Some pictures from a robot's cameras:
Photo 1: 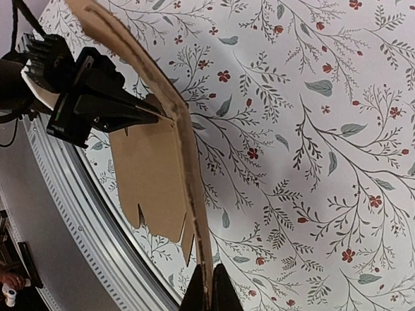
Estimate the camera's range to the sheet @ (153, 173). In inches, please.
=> 13 inches
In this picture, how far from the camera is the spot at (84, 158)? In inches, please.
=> 16 inches
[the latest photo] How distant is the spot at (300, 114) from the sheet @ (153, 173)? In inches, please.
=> 8 inches
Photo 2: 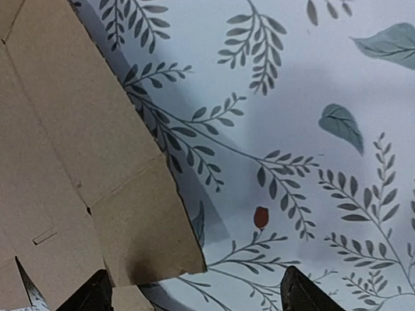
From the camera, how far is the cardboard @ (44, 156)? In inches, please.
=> 5 inches
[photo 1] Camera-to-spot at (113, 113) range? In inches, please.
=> 9 inches
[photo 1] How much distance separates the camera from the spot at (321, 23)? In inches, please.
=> 10 inches
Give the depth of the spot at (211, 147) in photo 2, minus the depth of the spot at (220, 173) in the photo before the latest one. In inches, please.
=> -8 inches
